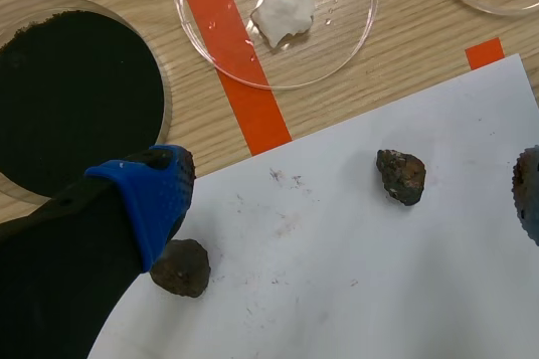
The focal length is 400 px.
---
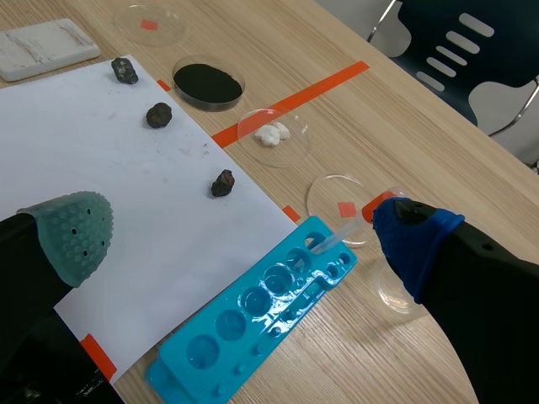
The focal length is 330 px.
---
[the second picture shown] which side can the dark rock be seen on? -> left
